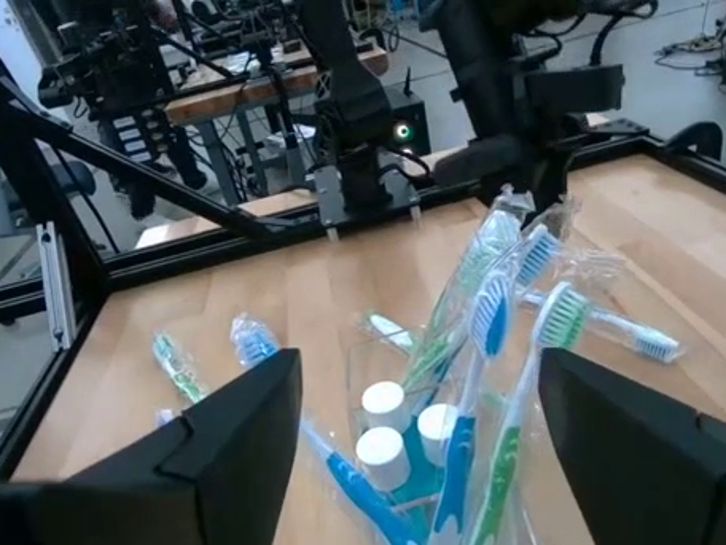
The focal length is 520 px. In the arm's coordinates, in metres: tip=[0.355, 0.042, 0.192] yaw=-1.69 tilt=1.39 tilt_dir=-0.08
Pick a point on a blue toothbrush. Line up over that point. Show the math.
Blue toothbrush: pixel (492, 305)
Where the gripper would land: below the picture
Offset right in the picture: about 0.023 m
Offset up in the picture: about 0.070 m
Picture right, in the arm's axes = (cos(yaw), sin(yaw)) = (cos(-1.69), sin(-1.69)) = (-0.119, -0.993)
Picture up, in the arm's axes = (-sin(yaw), cos(yaw)) = (0.993, -0.119)
Move = offset right * picture right + offset up * picture up = 0.023 * (-0.119, -0.993) + 0.070 * (0.993, -0.119) = (0.067, -0.031) m
New position = tip + move = (0.355, 0.042) + (0.067, -0.031) = (0.422, 0.011) m
Length of the move = sqrt(0.067^2 + (-0.031)^2) = 0.074 m
Already lined up (within 0.02 m)? 0.074 >= 0.02, so no
